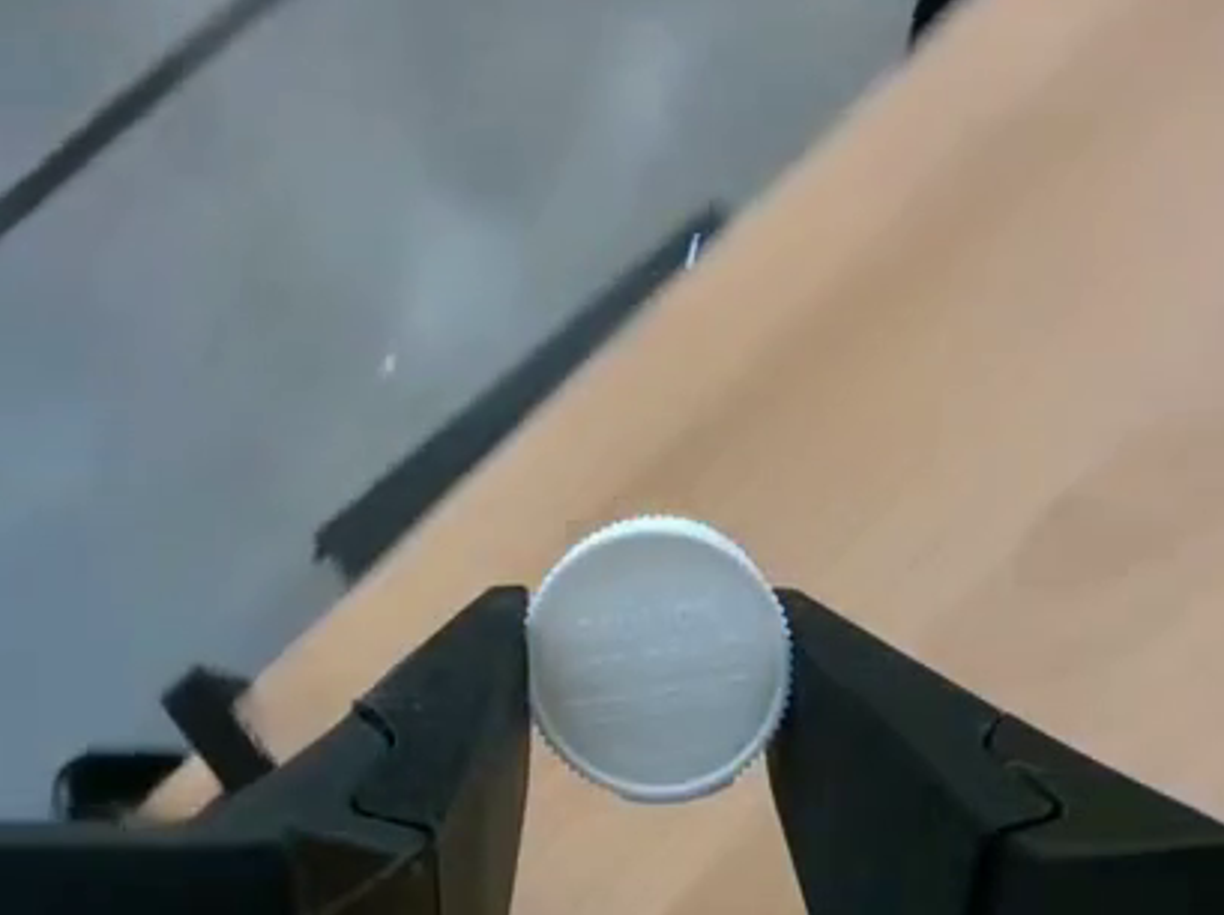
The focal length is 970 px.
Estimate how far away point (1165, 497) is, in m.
0.241
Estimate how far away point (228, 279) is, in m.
1.497
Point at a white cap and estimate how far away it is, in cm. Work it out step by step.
Pixel: (656, 620)
Edges: (658, 518), (658, 799)
Size in the image = 799 - 518 = 281 px
True size ≈ 2.8 cm
Distance = focal length * true size / size in the image = 970 * 2.8 / 281 = 9.7 cm
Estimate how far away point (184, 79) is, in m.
1.628
